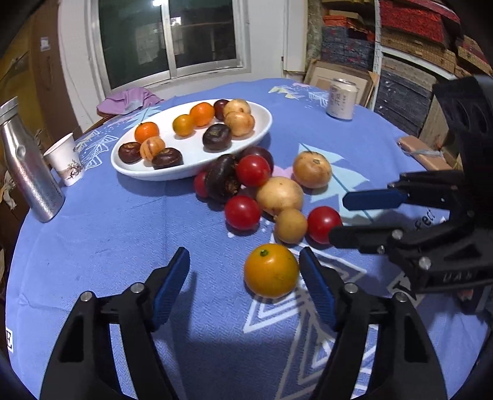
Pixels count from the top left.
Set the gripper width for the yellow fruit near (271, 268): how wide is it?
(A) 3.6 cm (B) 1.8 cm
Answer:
(A)
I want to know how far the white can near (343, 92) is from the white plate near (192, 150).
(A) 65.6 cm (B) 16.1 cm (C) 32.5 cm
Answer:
(C)
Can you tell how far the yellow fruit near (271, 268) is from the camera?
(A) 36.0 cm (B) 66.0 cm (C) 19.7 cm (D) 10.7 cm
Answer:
(D)
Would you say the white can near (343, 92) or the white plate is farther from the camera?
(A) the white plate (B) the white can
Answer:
(B)
